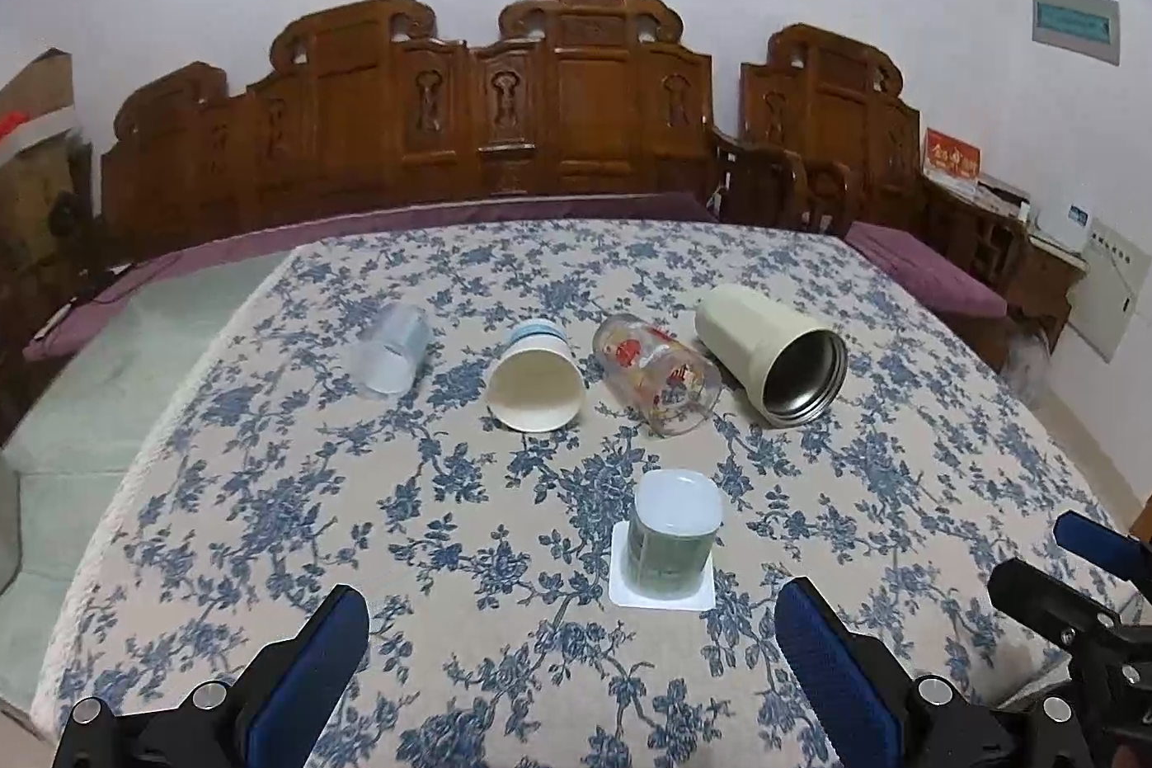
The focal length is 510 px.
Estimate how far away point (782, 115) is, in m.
1.233
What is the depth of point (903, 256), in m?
1.060
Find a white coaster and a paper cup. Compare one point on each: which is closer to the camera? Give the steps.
White coaster: pixel (622, 596), depth ~ 28.3 cm
Paper cup: pixel (534, 387), depth ~ 36.9 cm
Comparison: 28.3 < 36.9
Answer: white coaster
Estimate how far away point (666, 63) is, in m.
1.149
